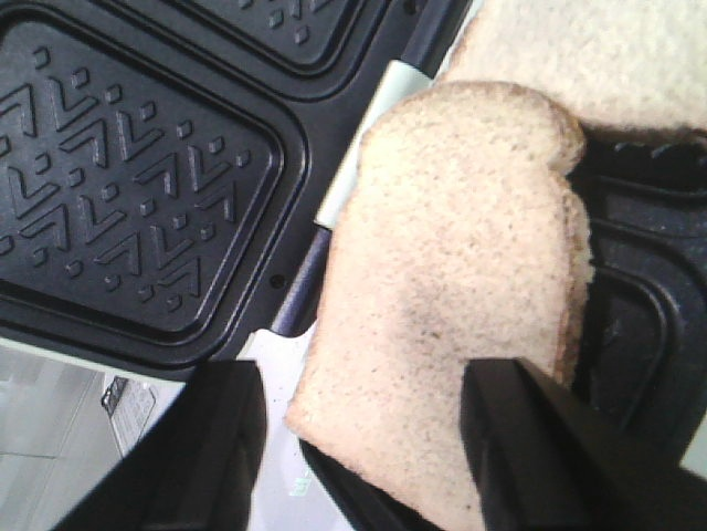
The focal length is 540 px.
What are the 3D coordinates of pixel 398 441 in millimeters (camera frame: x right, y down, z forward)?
(11, 53, 154)

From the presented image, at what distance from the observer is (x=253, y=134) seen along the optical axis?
0.694 ft

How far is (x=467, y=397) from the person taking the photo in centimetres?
10.9

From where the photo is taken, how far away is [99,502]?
0.072m

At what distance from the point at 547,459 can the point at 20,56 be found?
0.195 m

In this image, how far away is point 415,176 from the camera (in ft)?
0.555

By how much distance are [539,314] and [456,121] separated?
6.4 cm

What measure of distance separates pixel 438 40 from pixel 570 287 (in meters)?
0.119

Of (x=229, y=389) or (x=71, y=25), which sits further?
(x=71, y=25)

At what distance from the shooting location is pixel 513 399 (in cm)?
9.7

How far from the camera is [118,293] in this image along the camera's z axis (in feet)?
0.705

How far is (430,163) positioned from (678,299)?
0.077m

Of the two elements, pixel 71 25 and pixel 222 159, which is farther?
pixel 222 159

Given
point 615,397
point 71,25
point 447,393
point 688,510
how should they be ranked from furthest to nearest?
1. point 71,25
2. point 447,393
3. point 615,397
4. point 688,510

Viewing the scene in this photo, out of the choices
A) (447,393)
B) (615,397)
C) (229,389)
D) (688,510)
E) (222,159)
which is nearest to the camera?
(688,510)

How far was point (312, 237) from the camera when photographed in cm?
22.7

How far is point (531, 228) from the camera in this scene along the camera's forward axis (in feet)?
0.467

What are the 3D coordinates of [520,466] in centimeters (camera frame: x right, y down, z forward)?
(2.4, 3.1, 8.1)

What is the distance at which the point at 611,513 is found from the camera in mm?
68

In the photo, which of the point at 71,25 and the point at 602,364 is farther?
the point at 71,25

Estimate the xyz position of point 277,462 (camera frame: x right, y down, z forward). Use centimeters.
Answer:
(-4.3, 11.2, 29.1)
